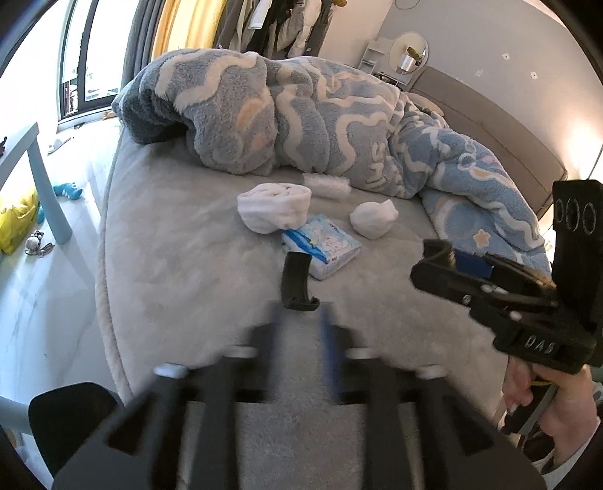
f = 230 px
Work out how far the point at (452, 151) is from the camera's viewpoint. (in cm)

31.4 cm

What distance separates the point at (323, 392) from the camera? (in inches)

5.0 in

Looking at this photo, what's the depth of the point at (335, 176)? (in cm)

30.0 cm

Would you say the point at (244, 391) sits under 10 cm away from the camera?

yes

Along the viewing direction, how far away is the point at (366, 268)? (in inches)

9.1 in

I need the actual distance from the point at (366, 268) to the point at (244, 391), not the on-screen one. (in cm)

19.1 cm

